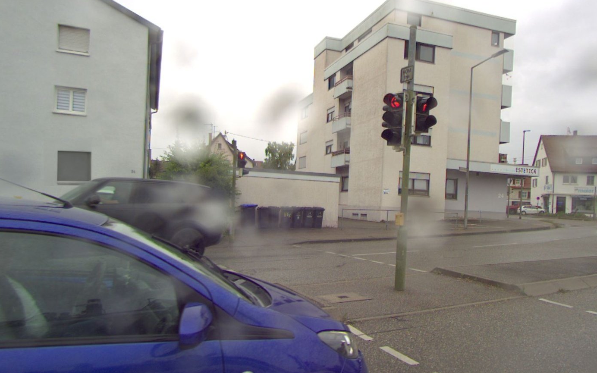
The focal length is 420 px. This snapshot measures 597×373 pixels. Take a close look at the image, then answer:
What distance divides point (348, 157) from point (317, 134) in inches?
283

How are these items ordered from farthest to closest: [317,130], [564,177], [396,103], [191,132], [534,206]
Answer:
[564,177] → [534,206] → [317,130] → [191,132] → [396,103]

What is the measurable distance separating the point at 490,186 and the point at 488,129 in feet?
14.2

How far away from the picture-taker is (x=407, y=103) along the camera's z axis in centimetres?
691

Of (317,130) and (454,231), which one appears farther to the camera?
(317,130)

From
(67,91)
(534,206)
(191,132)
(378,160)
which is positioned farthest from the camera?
(534,206)

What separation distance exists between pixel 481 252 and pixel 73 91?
1794 cm

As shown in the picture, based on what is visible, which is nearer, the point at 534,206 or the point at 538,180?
the point at 534,206

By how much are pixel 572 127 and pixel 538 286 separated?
252ft

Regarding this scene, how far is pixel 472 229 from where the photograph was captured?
20326 millimetres

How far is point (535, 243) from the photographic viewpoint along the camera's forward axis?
48.0ft

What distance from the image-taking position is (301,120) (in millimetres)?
49645

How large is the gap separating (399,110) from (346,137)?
2817 cm

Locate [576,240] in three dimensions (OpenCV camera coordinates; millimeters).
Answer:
(8054, 1518, 12380)

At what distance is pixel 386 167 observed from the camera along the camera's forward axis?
28432 mm

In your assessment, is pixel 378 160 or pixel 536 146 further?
pixel 536 146

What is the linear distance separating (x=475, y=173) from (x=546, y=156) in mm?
43982

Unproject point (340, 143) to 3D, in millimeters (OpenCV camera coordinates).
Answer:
(3521, -3401, 35634)

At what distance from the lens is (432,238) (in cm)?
1600

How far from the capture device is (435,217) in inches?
1135

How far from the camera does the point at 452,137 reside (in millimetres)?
32348

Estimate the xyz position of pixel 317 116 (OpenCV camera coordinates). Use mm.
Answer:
(1751, -6155, 39358)

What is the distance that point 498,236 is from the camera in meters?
17.5
